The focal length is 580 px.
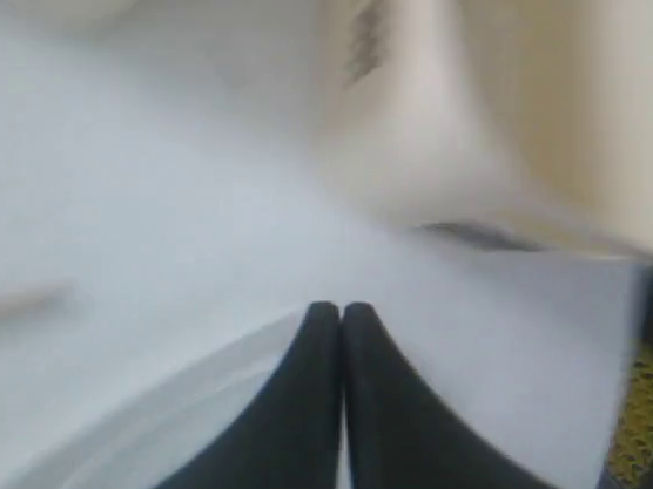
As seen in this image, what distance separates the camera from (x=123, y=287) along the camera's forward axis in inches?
11.28

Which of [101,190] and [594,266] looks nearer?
[101,190]

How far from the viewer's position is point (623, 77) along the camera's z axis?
357mm

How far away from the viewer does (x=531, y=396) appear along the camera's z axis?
0.401 metres

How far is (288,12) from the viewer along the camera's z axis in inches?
14.76

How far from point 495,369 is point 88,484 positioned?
25.1cm

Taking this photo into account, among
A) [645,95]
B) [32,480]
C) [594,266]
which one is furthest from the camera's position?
[594,266]

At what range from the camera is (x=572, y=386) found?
423 millimetres

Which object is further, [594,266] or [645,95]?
[594,266]

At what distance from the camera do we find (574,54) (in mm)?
394

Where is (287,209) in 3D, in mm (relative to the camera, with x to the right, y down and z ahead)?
(-23, -21, 338)

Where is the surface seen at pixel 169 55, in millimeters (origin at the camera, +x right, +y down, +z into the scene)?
(-88, -106, 326)

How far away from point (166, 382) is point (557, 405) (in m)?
0.275

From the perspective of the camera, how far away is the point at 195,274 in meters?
0.304

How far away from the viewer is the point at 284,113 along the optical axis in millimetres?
353

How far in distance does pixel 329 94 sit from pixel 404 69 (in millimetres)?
94

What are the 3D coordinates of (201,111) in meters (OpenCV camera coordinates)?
(-0.071, -0.075, 0.327)

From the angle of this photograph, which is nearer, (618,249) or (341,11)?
(618,249)

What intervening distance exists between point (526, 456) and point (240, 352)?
0.216 m

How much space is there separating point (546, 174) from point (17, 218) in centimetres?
30.5

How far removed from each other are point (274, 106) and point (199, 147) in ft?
0.188

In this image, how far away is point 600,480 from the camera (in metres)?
0.424

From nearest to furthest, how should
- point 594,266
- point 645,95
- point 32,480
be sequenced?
point 32,480
point 645,95
point 594,266
